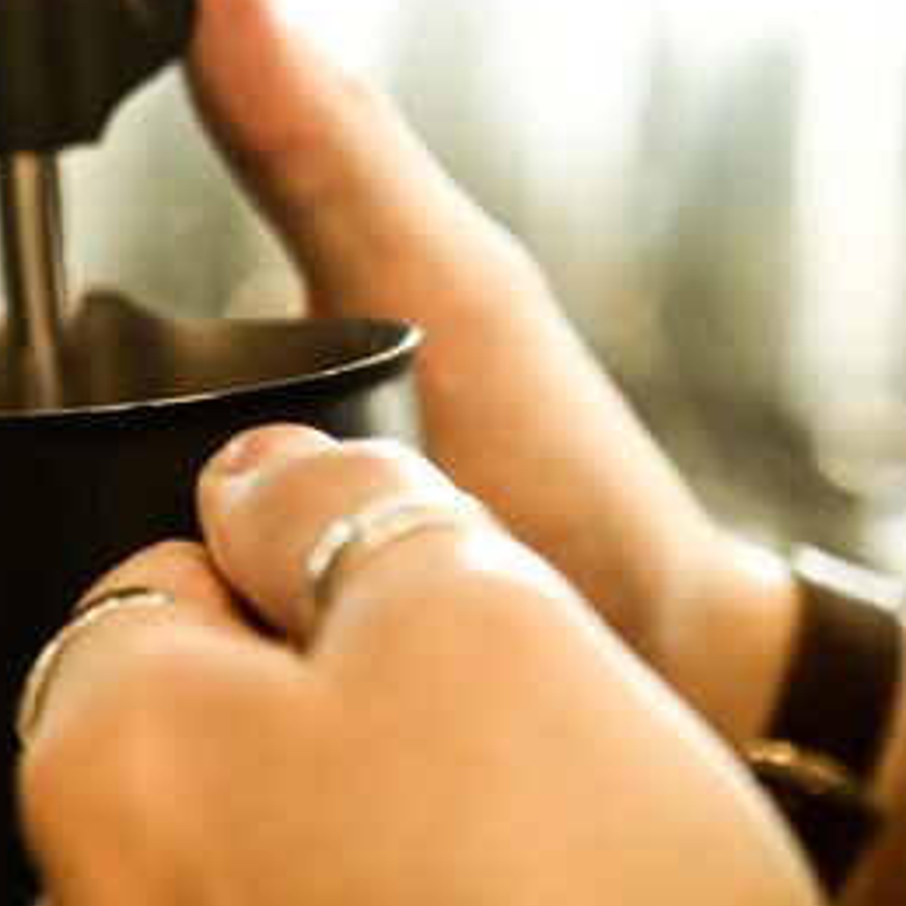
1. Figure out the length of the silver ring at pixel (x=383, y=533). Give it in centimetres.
2.0 cm.
